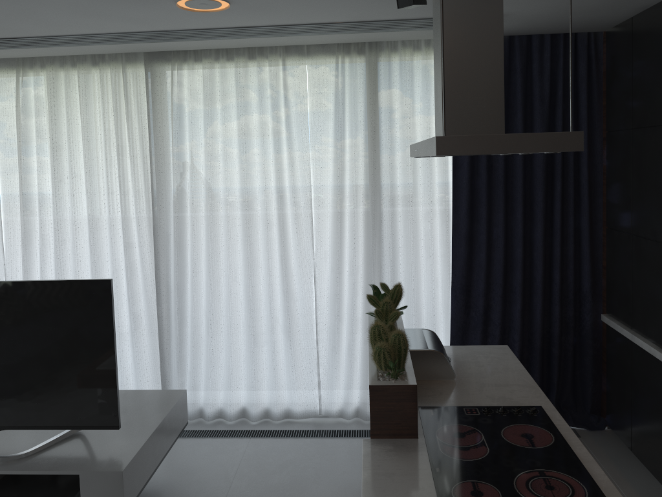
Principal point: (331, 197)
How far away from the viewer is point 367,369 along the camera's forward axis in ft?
12.7

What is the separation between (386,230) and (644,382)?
1724 millimetres

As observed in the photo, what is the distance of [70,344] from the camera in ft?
8.62

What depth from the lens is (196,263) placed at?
393 cm

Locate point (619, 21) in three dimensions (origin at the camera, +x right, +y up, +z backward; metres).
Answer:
(1.68, 1.02, -3.33)

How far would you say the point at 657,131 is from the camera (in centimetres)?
296

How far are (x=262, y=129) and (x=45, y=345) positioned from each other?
1.85 metres

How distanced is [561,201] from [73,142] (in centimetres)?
330

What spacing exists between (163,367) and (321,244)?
1.41m

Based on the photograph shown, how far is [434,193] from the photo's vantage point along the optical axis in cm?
382

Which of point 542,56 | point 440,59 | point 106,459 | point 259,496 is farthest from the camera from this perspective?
point 542,56

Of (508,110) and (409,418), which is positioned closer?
(409,418)

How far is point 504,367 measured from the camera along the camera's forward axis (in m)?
2.80

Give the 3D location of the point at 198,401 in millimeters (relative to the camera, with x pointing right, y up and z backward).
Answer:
(-934, -1433, -4014)

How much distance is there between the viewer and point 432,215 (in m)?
3.79

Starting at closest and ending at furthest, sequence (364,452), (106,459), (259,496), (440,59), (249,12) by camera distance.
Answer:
(364,452) < (440,59) < (106,459) < (249,12) < (259,496)

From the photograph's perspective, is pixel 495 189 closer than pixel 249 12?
No

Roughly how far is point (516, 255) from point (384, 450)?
2.04m

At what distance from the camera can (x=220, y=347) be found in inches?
157

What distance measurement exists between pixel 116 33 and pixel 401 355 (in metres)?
2.35

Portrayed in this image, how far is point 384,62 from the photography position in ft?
12.4

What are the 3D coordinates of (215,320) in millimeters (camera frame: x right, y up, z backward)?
(-794, -843, -3931)

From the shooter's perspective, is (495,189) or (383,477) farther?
(495,189)
